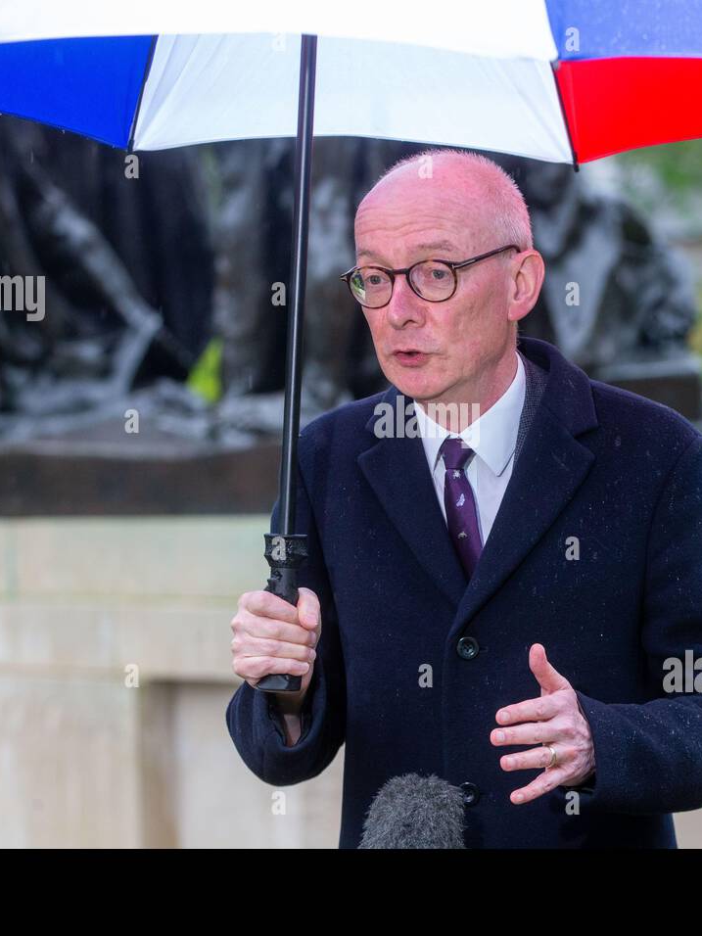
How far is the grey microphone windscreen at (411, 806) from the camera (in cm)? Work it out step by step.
Edge pixels: (366, 813), (465, 813)
True size ≈ 15.7 cm
Size in pixels = 465 − 366 = 99 px
Focal length ≈ 3340 px
Distance from the camera = focal length × true size / size in pixels = 3340 × 15.7 / 99 = 529.7 cm
